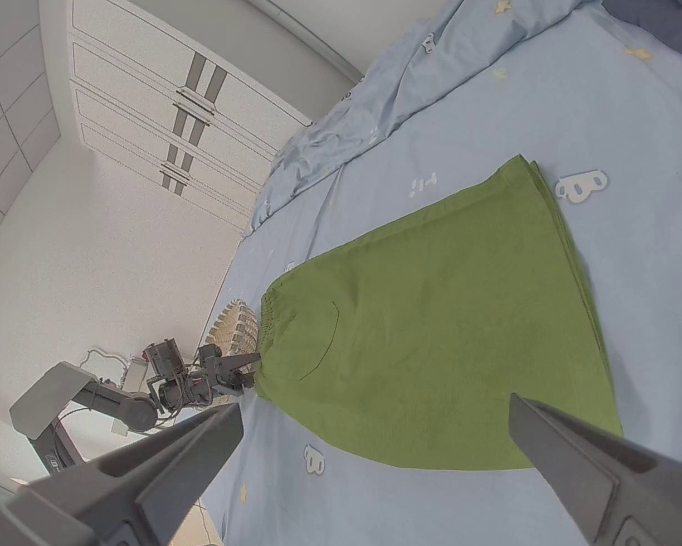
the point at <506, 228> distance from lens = 24.4 centimeters.
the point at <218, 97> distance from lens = 126.9 centimeters.
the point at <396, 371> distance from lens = 26.2 centimeters.
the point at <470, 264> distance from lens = 26.2 centimeters.
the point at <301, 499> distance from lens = 31.9 centimeters.
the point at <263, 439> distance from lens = 45.3 centimeters.
